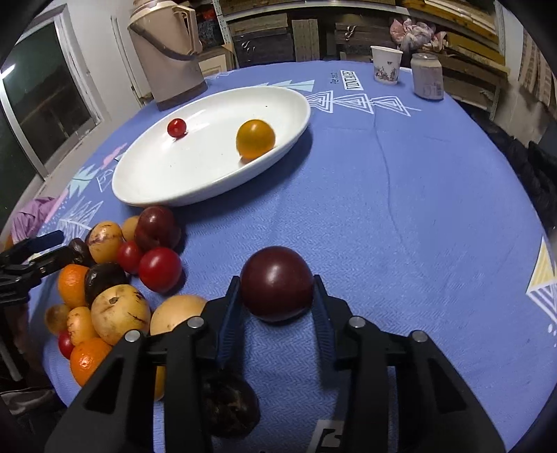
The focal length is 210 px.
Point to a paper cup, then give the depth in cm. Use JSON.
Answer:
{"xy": [385, 66], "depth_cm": 30.5}

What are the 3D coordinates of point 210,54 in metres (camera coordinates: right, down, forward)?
(-0.436, -1.173, 1.029)

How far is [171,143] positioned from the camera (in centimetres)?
27.6

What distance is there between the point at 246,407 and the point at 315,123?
28.9 centimetres

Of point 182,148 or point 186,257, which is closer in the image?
point 186,257

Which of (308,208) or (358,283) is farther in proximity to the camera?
(308,208)

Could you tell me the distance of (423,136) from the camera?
20.4 centimetres

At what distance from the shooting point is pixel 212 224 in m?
0.17

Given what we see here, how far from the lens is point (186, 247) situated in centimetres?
16.5

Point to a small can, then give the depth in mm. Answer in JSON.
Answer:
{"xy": [427, 78], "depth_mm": 242}

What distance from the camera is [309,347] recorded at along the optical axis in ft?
0.35

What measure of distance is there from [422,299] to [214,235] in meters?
0.16

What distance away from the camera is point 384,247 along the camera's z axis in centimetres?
13.4

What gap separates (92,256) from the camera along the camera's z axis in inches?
5.60

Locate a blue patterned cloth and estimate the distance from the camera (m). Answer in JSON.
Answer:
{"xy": [400, 209], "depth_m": 0.149}

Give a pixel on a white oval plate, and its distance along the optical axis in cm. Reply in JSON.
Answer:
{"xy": [195, 188], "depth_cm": 14.8}

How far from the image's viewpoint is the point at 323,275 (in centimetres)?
13.1

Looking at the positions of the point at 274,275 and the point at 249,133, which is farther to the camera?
the point at 249,133

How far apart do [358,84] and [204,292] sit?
17.67 inches

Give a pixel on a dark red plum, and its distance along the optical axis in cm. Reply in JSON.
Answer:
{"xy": [277, 282], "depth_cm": 10.0}

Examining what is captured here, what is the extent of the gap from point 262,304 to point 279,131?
0.655 feet

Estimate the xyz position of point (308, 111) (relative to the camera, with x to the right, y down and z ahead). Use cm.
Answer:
(3.4, -12.1, 19.4)
